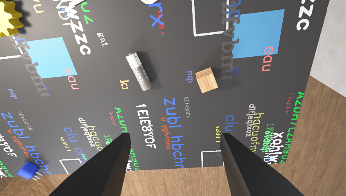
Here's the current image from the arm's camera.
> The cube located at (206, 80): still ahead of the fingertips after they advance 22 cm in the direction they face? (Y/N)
N
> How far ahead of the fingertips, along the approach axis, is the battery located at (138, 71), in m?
Approx. 0.187 m.
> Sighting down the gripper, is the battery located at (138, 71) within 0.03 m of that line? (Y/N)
N
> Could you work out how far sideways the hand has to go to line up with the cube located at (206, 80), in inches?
It's 2.0 in right.
